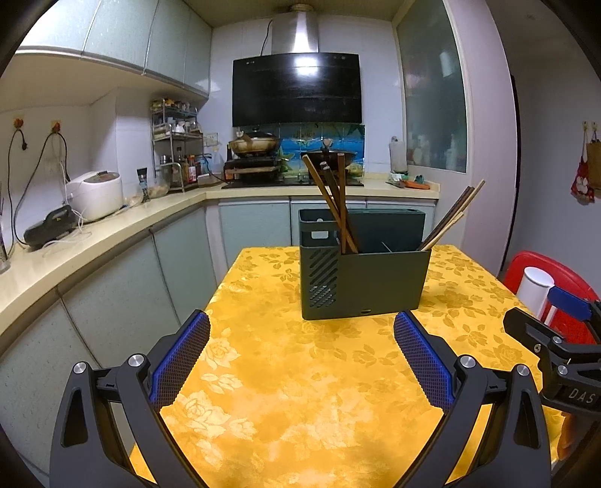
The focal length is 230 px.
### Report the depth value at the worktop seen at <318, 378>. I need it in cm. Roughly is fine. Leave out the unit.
25

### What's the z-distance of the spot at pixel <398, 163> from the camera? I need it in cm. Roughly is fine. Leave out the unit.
138

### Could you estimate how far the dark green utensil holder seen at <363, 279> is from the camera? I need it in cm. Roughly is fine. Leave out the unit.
34

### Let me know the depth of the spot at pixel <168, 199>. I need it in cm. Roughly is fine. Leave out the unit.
99

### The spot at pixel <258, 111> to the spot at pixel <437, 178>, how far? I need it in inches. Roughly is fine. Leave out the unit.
45

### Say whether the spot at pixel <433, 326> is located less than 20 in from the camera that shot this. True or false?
True

